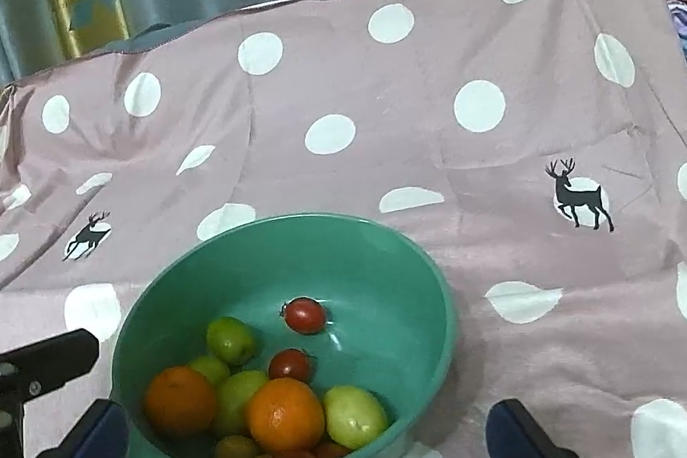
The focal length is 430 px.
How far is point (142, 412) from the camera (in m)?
0.235
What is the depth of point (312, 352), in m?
0.315
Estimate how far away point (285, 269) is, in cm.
33.6
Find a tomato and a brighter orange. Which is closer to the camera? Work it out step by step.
Tomato: pixel (303, 314), depth ~ 31.4 cm
Brighter orange: pixel (284, 416), depth ~ 22.5 cm
Depths: 22.5 < 31.4
Closer to the camera: brighter orange
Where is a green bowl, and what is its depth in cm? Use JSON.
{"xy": [385, 340], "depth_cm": 30.4}
